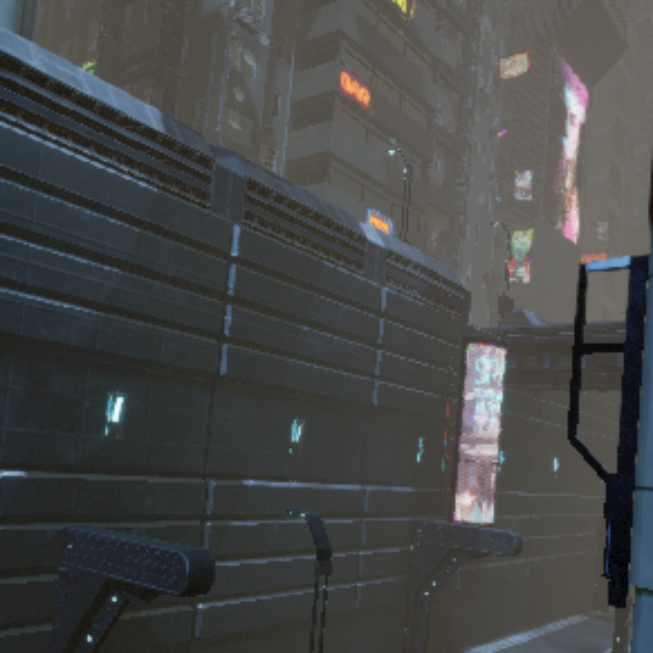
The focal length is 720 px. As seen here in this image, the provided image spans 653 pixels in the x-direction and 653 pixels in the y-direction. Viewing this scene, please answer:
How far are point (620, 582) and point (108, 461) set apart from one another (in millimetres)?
10821

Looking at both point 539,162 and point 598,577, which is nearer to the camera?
point 598,577

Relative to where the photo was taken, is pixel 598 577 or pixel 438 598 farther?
pixel 598 577

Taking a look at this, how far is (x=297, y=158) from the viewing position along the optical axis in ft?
121

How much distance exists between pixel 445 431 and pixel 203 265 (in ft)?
37.1

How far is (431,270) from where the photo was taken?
81.7 ft

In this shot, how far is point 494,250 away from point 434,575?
133 ft

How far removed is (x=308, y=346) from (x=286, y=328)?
947mm

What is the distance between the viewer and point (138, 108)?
16.5 m

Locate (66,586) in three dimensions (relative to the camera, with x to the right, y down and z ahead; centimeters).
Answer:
(-474, 482, 1295)

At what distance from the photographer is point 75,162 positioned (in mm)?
14305

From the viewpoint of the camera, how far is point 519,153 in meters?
60.3

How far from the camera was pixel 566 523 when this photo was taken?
32.4 m

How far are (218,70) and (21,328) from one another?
72.4 ft

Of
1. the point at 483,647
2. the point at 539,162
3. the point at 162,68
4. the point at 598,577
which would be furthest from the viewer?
the point at 539,162

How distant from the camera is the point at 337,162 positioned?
120ft

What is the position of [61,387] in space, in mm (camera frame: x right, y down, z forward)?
(-4973, 1236, 13914)

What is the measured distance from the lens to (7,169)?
1332 cm

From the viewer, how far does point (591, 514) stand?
3505 cm

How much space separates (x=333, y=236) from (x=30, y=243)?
30.3 feet

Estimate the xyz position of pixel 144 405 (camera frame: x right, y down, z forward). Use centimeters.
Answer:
(-378, 174, 1529)

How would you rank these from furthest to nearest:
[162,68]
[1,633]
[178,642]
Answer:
1. [162,68]
2. [178,642]
3. [1,633]

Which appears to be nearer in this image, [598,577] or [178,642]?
[178,642]
